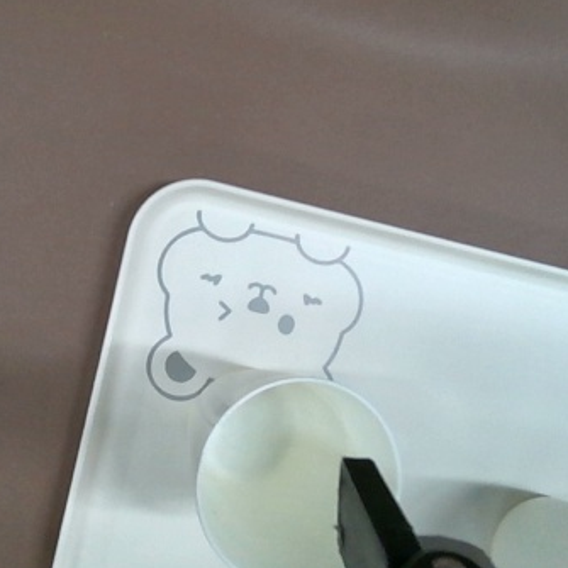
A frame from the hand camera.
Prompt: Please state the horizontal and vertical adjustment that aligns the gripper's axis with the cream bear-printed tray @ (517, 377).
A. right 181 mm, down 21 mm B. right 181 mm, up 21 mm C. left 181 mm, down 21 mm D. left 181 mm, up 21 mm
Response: A

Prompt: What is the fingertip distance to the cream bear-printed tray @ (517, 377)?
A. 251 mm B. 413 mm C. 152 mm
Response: A

